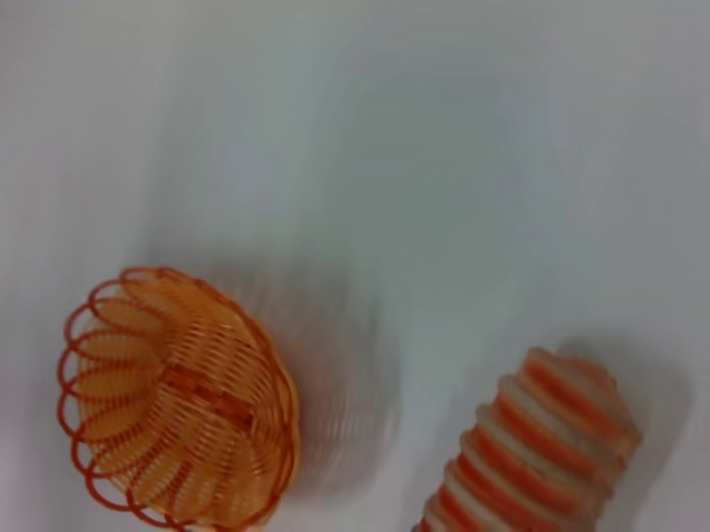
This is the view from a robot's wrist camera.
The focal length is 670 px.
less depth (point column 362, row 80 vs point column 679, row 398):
point column 679, row 398
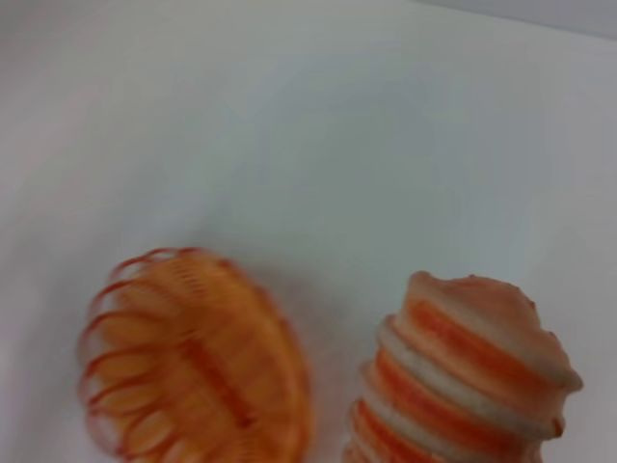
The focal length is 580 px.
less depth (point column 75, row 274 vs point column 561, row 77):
point column 561, row 77
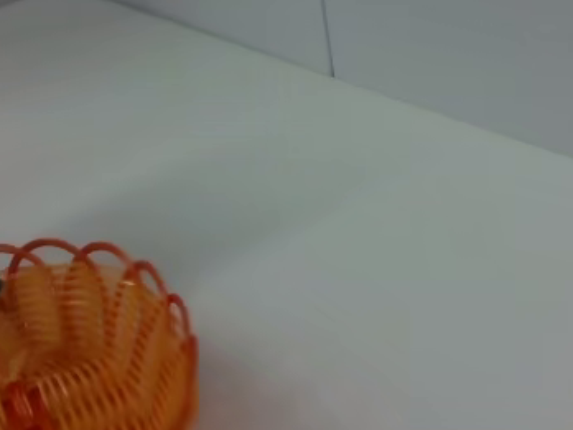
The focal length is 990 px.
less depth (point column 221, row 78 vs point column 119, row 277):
point column 119, row 277
